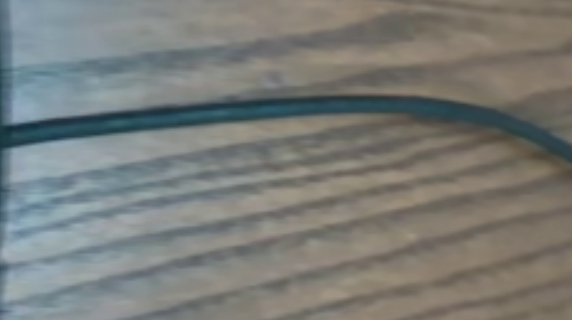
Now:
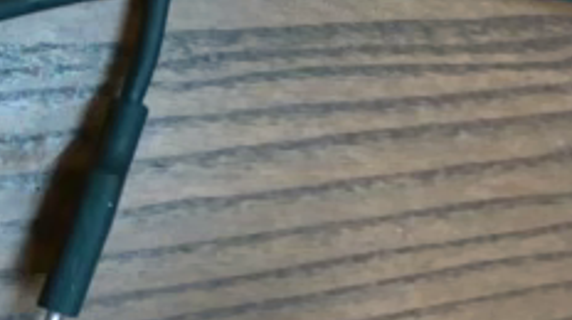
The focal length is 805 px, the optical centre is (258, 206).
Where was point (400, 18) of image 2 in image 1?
[233, 143]
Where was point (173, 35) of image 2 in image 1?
[6, 189]
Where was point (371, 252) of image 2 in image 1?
out of view
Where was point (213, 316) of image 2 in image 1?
out of view
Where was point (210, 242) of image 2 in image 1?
out of view
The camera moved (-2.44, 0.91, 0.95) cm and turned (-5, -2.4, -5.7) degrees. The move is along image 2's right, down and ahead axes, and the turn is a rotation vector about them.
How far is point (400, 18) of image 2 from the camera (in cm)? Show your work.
In image 1: (233, 143)
Lens distortion: small
Corrected for the turn = (233, 143) rotated by (5, 2.4, 5.7) degrees = (277, 71)
Disparity in x = 277 - 400 = -123 px
Pixels from centre = 277 - 258 = 19 px
Depth = (focal length * move right - pixels from centre * move ahead) / disparity = (805 * (-2.44) - 19 * 0.95) / (-123) = (-1964.2 - 18.05) / (-123) = -1982.25 / (-123) = 16.1 cm
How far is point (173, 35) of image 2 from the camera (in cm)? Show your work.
In image 1: (6, 189)
Lens distortion: small
Corrected for the turn = (6, 189) rotated by (5, 2.4, 5.7) degrees = (47, 96)
Disparity in x = 47 - 173 = -126 px
Pixels from centre = 47 - 258 = -211 px
Depth = (focal length * move right - pixels from centre * move ahead) / disparity = (805 * (-2.44) - (-211) * 0.95) / (-126) = (-1964.2 - (-200.45)) / (-126) = -1763.75 / (-126) = 14.0 cm
